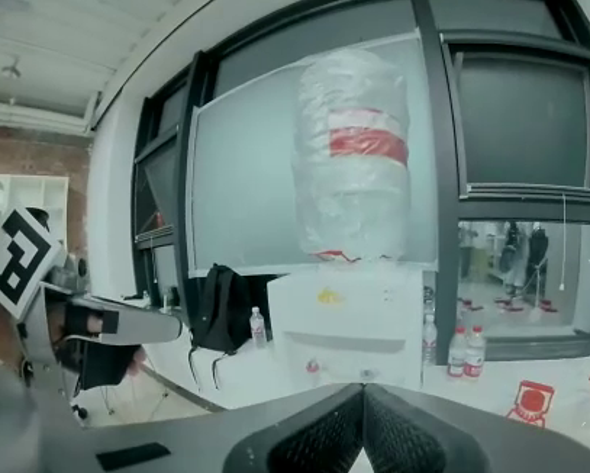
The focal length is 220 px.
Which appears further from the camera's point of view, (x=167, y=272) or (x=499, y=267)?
(x=167, y=272)

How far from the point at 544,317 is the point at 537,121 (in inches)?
37.18

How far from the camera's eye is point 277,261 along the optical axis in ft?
4.15

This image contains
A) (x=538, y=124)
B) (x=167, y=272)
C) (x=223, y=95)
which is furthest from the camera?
(x=167, y=272)

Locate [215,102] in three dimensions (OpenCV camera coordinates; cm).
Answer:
(-64.4, -101.6, 164.5)

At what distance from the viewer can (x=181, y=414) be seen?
1077 mm

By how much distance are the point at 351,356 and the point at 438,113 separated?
3.193 ft

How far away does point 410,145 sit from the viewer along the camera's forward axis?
875 mm

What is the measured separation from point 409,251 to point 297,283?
2.209 feet

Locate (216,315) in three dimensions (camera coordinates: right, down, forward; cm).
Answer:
(-46.2, 43.0, 123.2)

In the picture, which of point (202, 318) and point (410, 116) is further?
point (202, 318)

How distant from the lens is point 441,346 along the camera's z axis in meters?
0.67

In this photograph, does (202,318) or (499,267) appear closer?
(499,267)

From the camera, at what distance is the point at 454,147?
71.3 centimetres

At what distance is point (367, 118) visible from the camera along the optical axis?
0.39 meters

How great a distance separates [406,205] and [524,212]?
64.6 centimetres

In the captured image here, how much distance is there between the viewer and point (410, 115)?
880 millimetres

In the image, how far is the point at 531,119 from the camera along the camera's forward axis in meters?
0.58

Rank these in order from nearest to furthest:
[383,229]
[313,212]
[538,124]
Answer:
1. [383,229]
2. [313,212]
3. [538,124]

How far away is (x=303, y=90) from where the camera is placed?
0.46 m

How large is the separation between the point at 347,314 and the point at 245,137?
1.38 metres

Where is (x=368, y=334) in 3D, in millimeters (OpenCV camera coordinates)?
(119, 165, 329)

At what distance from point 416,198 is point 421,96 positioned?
50.3 cm
